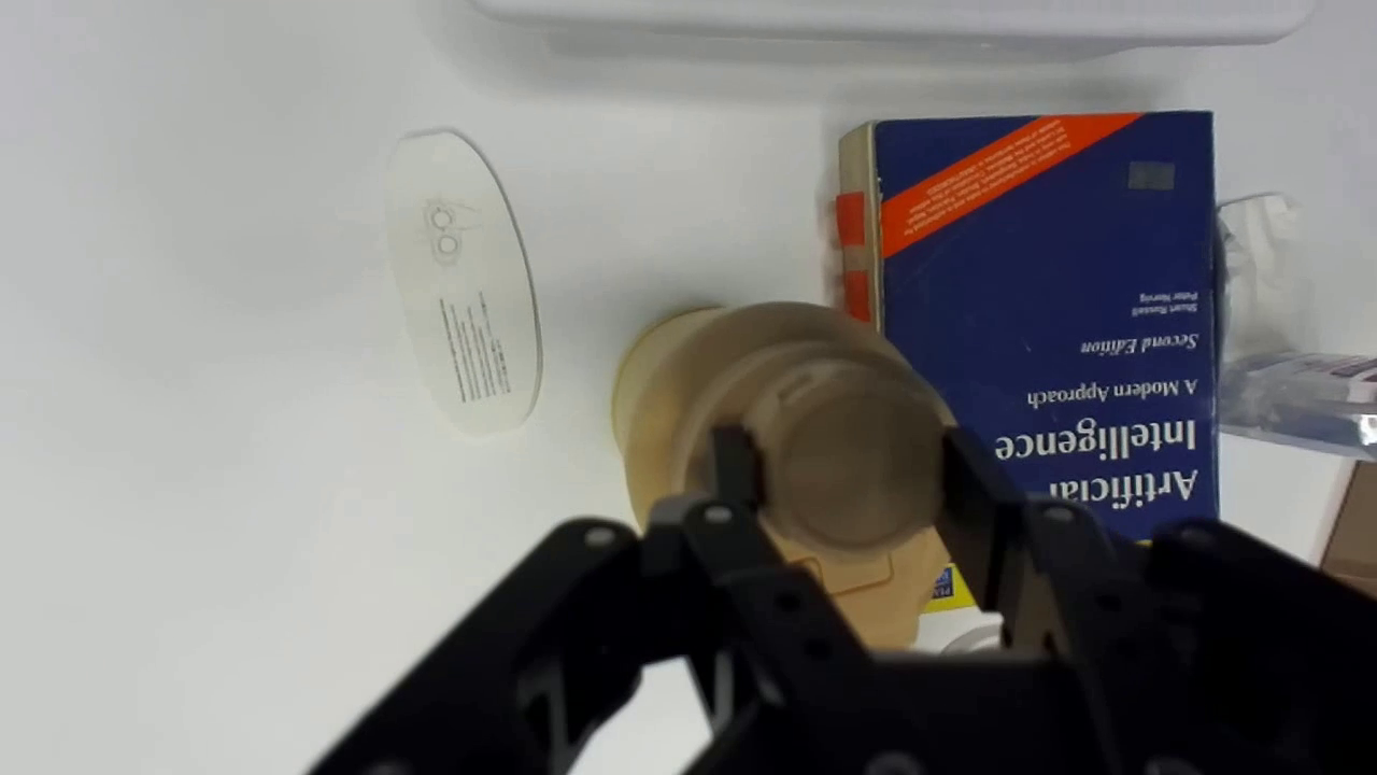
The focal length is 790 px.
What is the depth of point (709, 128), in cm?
40.1
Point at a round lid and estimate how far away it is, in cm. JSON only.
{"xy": [848, 428], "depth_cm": 15.7}
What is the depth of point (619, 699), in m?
0.120
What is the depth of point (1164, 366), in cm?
40.3
